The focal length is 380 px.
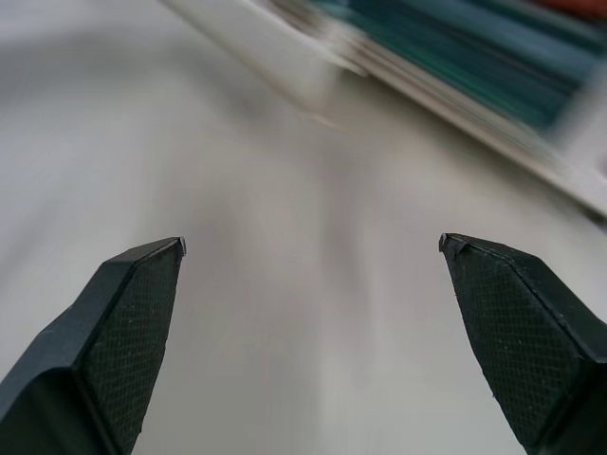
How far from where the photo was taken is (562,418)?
6.0cm

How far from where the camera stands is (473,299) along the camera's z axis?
0.09 meters

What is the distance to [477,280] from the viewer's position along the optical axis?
0.280ft

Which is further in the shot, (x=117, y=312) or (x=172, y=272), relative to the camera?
(x=172, y=272)

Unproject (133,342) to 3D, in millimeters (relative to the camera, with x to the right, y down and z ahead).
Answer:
(-31, 22, 70)

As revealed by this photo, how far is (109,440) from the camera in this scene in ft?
0.20

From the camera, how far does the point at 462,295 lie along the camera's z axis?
93mm

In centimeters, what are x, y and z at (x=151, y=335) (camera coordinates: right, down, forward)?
(-3.1, 2.3, 7.8)

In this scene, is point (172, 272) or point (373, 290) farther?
point (373, 290)

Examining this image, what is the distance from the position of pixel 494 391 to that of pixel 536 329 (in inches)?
0.81

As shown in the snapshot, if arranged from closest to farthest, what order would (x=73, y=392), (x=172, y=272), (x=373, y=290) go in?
(x=73, y=392) < (x=172, y=272) < (x=373, y=290)

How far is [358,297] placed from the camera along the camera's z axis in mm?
168

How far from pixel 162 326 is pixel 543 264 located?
0.08 metres

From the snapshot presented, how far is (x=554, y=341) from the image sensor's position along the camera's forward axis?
6.1cm

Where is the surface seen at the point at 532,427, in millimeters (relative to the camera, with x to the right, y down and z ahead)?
(42, 36, 66)

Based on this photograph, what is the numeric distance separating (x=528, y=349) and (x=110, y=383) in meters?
0.07

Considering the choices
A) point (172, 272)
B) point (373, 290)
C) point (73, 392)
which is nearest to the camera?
point (73, 392)

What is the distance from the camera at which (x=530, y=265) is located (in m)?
0.07

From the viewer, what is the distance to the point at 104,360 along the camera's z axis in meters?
0.06

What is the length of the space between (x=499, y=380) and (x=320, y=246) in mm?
119

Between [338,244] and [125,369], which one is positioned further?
[338,244]

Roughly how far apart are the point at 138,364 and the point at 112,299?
15mm
